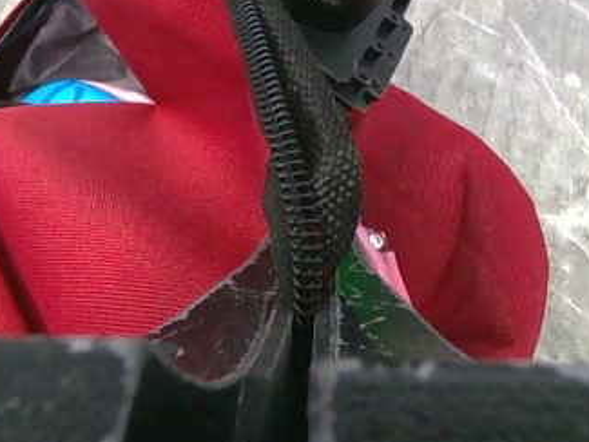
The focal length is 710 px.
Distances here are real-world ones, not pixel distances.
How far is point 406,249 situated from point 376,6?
9.8 centimetres

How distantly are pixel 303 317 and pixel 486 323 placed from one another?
20.2 centimetres

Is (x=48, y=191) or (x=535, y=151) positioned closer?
(x=48, y=191)

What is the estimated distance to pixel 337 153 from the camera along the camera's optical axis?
11.5cm

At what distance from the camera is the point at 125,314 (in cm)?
23.0

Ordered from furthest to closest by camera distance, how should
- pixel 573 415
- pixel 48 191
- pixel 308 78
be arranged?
pixel 48 191, pixel 308 78, pixel 573 415

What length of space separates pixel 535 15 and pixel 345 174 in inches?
13.47

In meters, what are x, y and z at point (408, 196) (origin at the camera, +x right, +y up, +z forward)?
(0.048, 0.010, 0.294)

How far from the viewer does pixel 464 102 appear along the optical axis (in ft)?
1.269

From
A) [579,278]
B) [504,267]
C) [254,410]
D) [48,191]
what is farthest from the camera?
[579,278]

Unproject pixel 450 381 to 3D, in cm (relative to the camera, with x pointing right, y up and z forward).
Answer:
(0.7, -0.7, 3.4)

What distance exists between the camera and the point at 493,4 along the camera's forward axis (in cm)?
41.2

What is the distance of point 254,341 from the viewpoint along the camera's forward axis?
83mm

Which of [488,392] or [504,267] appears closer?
[488,392]

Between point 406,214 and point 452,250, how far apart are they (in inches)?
0.92

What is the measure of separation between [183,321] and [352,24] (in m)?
0.178

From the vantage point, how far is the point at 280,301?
9.6 cm

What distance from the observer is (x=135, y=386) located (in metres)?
0.037

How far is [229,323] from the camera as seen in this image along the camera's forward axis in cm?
8.8

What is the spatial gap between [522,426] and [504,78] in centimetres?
38.5

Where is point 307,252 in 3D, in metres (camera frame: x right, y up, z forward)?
(0.002, -0.004, 0.106)

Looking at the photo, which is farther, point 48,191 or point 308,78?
point 48,191

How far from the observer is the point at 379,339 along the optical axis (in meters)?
0.082
